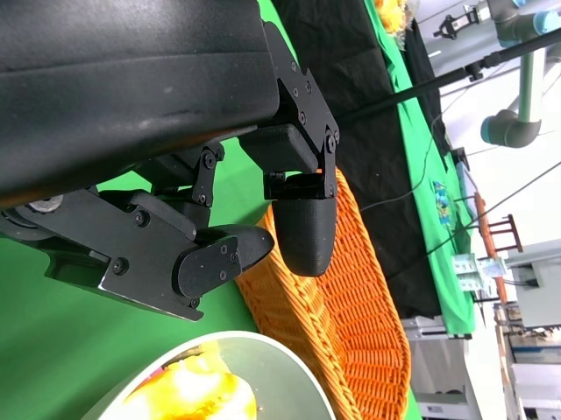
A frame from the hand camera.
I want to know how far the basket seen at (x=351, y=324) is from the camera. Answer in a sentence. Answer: The basket seen at (x=351, y=324) appears at a camera distance of 45.2 centimetres.
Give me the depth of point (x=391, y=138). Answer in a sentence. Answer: The camera sees point (x=391, y=138) at a depth of 82.4 centimetres.
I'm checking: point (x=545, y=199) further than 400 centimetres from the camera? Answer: No.
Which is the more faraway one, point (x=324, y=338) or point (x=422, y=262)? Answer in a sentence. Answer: Measured from the camera, the farther of point (x=324, y=338) and point (x=422, y=262) is point (x=422, y=262).
